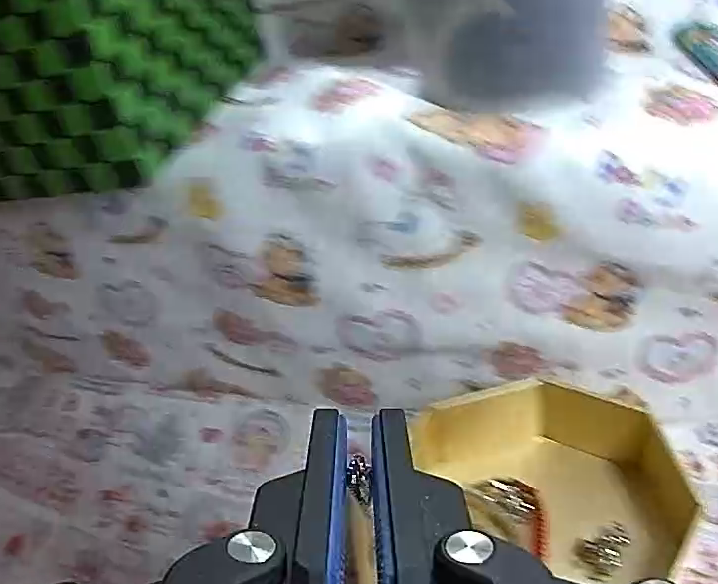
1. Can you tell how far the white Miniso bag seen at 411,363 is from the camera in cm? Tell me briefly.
There isn't a white Miniso bag in this view.
2. How far apart are the yellow hexagonal box seen at 666,475 and the spot at 297,316 in real space, point to point in cm? Tell me briefly.
My estimate is 16.9 cm.
